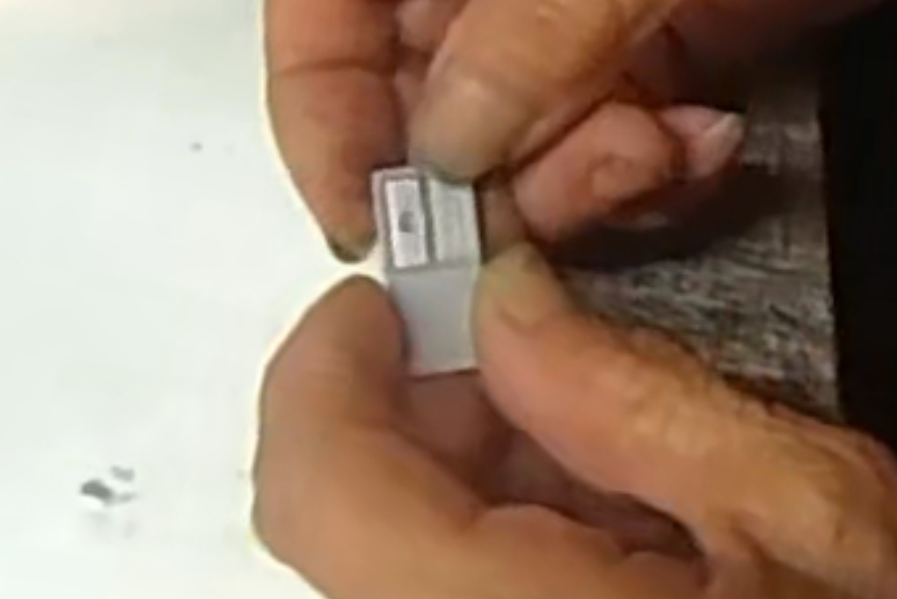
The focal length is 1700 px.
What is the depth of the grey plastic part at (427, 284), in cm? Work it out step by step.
Edge pixels: (418, 168), (431, 377)
Real span ≈ 2.7 cm
Span in pixels = sqrt((431 - 418)^2 + (377 - 168)^2) = 209 px
Depth = focal length * real span / span in pixels = 1700 * 2.7 / 209 = 22.0 cm
